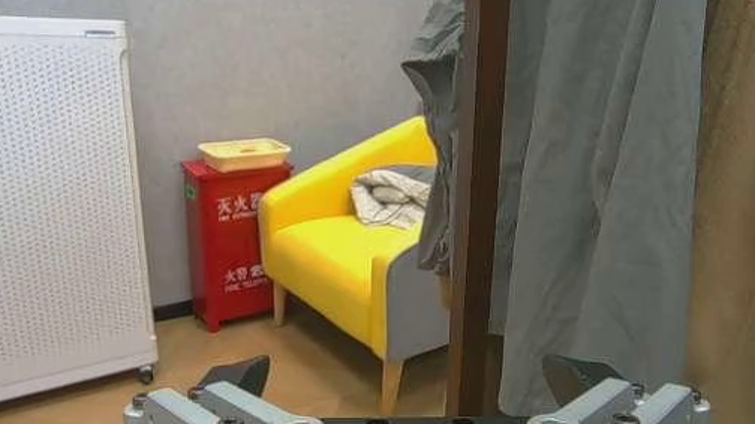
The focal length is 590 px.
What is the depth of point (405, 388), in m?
1.77
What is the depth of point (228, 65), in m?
2.06
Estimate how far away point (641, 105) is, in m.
0.46
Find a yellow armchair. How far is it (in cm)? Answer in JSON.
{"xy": [352, 268], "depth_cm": 164.4}
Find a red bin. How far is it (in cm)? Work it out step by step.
Position in the image: (229, 283)
Endpoints: (232, 319), (237, 172)
Span in the image = √((237 - 232)² + (319 - 172)²) = 147 px
Physical span ≈ 52.3 cm
Distance = focal length × physical span / span in the image = 590 × 52.3 / 147 = 209.9 cm
